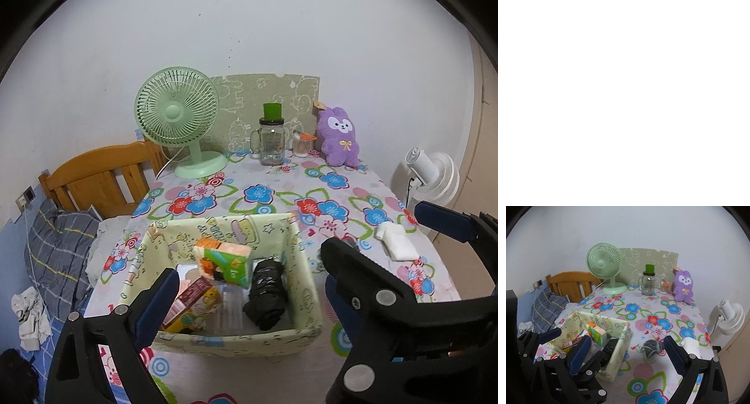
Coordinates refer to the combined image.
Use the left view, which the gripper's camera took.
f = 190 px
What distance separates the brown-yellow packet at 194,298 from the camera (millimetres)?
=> 176 mm, roughly.
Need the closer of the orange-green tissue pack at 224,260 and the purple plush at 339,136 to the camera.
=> Going with the orange-green tissue pack.
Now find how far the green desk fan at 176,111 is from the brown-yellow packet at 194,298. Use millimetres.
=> About 387 mm, straight-line.
